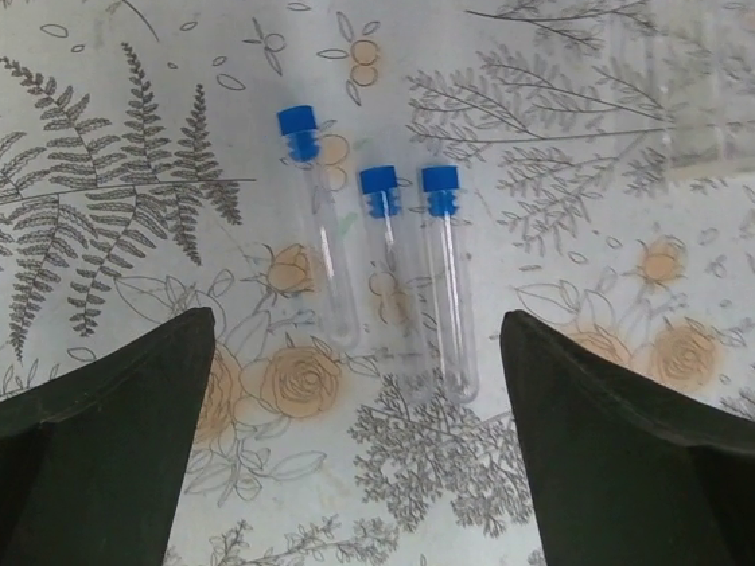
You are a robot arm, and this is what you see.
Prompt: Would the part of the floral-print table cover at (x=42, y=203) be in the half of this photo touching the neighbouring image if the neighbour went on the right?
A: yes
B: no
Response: B

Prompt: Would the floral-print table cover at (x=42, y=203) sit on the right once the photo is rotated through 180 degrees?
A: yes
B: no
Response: A

